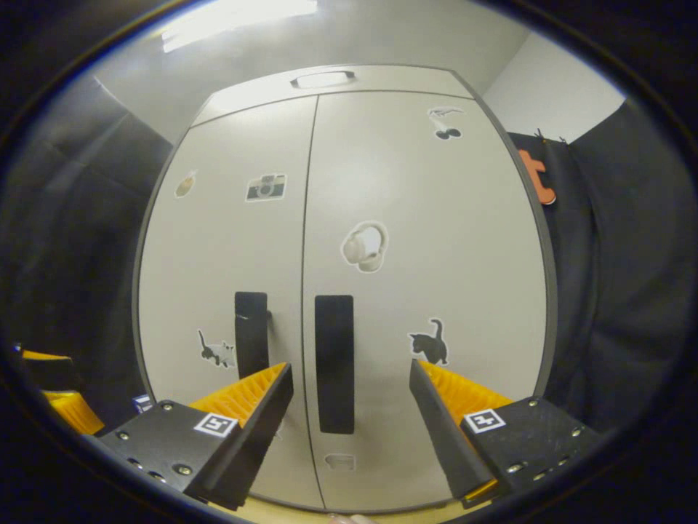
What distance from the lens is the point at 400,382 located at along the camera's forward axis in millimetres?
136

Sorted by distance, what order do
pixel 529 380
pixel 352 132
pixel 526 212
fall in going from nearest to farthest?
1. pixel 529 380
2. pixel 526 212
3. pixel 352 132

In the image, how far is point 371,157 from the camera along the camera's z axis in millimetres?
182

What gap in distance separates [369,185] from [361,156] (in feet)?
0.128

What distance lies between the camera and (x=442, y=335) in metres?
0.138

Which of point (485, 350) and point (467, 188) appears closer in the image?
point (485, 350)

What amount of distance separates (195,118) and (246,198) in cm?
31.3

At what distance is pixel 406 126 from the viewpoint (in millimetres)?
189

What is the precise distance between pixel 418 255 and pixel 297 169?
0.443 ft

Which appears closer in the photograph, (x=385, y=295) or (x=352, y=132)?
(x=385, y=295)

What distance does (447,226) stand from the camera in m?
0.157

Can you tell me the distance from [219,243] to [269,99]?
275 mm

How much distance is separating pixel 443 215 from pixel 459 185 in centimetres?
3.8

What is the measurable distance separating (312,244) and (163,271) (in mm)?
166

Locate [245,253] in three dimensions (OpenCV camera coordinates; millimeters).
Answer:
(-82, -8, 171)

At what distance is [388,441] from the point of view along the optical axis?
0.405 feet

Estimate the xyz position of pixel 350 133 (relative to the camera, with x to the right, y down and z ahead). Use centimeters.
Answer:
(0.2, -14.3, 19.5)

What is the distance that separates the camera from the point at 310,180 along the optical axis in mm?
183

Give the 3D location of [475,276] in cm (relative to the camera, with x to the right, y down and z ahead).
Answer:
(8.9, 1.1, 14.4)

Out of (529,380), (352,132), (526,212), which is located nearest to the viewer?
(529,380)

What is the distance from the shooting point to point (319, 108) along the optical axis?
218mm

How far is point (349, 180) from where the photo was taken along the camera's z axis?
6.99 inches
